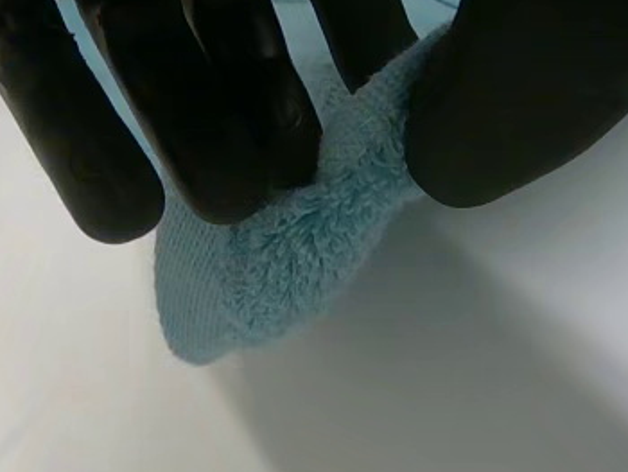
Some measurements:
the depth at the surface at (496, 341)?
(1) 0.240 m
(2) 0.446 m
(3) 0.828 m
1
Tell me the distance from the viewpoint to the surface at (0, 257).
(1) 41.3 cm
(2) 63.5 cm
1
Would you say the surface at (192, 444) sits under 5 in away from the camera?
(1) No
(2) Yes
1
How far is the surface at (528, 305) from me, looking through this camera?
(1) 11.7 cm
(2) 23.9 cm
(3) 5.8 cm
2
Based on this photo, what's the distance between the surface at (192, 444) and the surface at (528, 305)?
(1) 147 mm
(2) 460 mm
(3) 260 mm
1
